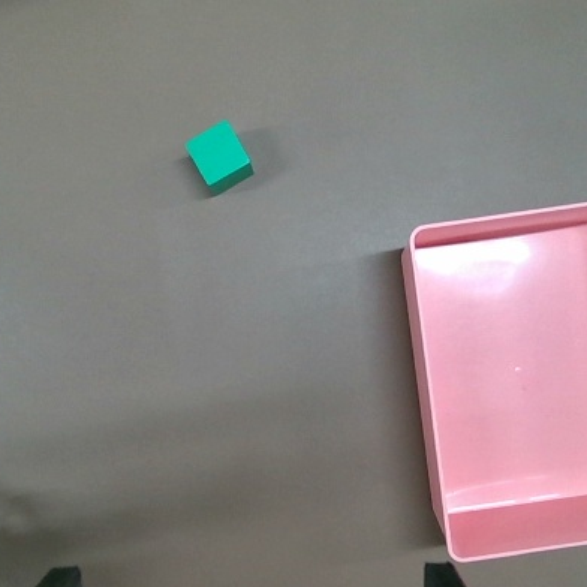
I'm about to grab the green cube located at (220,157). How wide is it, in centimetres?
4.7 cm
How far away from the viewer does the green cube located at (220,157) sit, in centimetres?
57.1 cm
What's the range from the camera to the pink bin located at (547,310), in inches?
24.7 in
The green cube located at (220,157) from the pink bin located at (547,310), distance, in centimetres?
38.1 cm
